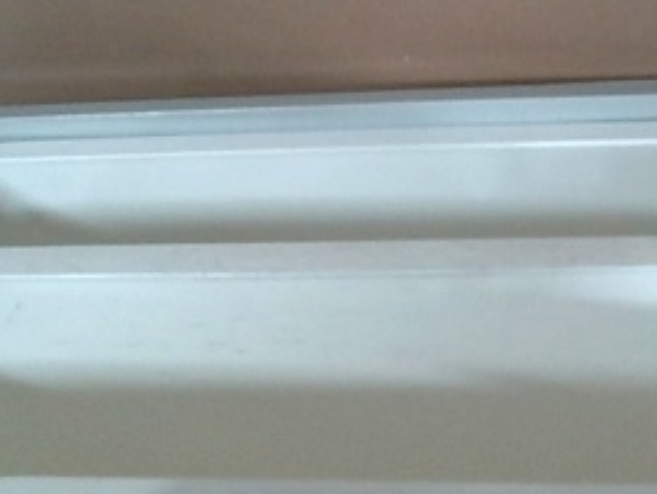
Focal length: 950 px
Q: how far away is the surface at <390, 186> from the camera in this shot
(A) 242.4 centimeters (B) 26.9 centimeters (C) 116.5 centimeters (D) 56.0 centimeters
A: B
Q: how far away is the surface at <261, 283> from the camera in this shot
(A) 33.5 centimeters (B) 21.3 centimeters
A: B
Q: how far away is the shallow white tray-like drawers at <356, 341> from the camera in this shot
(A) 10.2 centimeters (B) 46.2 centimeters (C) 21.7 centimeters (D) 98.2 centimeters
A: C
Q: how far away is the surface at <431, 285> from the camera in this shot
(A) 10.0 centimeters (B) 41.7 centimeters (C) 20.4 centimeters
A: C
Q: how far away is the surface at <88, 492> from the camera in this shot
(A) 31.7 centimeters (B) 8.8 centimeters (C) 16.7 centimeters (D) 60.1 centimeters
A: C
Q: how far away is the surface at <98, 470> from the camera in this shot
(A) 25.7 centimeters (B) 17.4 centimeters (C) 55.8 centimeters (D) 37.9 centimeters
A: A
